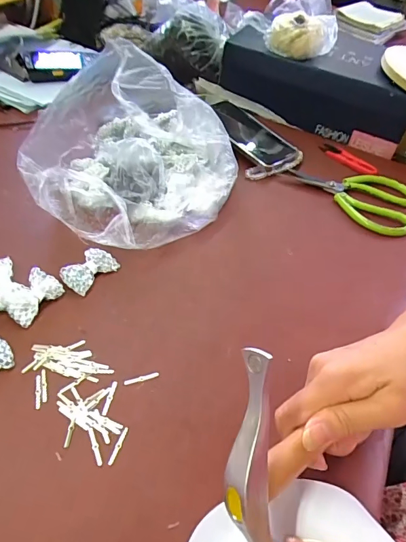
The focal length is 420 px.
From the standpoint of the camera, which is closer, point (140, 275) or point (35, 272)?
point (35, 272)

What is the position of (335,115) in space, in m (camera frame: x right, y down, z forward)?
(0.214, -0.251, 0.676)

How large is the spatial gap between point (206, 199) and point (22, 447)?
31.6cm

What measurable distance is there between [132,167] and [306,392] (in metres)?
0.35

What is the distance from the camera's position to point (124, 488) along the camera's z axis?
302 mm

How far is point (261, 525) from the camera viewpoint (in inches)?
9.94

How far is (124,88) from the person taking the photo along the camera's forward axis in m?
0.48

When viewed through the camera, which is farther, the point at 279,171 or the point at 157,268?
the point at 279,171

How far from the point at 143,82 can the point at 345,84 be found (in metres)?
0.34

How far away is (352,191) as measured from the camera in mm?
588

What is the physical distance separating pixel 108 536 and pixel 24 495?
6.6cm

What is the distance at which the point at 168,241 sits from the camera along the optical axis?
46.9 centimetres

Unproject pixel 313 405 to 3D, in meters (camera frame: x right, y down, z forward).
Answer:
(0.076, 0.093, 0.290)

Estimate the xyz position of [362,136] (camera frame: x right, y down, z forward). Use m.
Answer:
(0.261, -0.219, 0.683)

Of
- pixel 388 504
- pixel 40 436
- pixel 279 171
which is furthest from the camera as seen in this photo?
pixel 279 171

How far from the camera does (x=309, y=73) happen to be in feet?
2.14

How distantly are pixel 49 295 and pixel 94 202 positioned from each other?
0.436 feet

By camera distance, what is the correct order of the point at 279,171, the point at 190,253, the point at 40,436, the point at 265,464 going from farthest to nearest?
the point at 279,171 > the point at 190,253 > the point at 40,436 > the point at 265,464

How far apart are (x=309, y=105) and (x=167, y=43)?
278 millimetres

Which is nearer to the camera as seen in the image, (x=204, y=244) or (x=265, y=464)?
(x=265, y=464)

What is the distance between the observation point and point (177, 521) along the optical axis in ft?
0.95

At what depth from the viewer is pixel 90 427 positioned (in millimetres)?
327

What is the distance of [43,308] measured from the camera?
1.301ft
